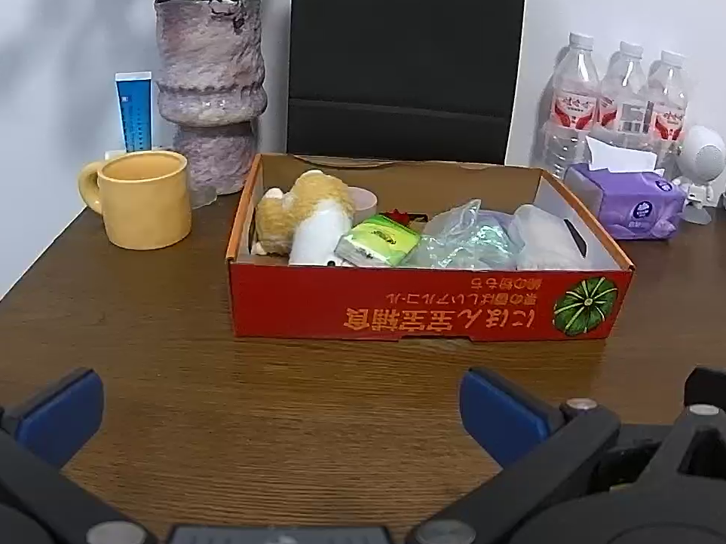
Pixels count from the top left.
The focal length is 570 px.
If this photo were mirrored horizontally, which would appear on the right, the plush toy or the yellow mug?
the yellow mug
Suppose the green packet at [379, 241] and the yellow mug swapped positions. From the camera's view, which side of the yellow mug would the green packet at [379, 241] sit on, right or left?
left
